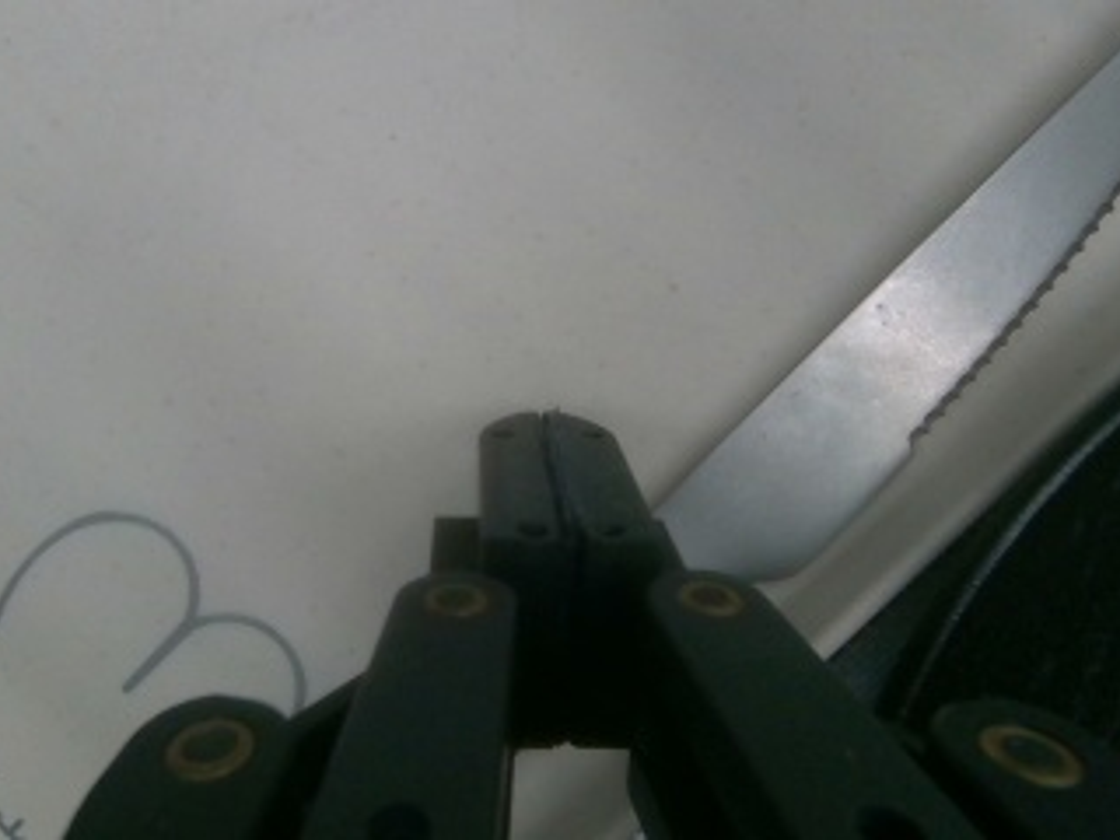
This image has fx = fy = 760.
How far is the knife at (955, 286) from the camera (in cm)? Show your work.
Real size: about 1.7 cm
Edge pixels: (917, 248), (1006, 337)
Apparent size = sqrt((1006 - 917)^2 + (337 - 248)^2) = 126 px
Depth = focal length * real size / apparent size = 760 * 1.7 / 126 = 10.3 cm
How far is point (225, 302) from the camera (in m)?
0.111
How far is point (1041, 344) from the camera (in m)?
0.100
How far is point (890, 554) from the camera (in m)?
0.102
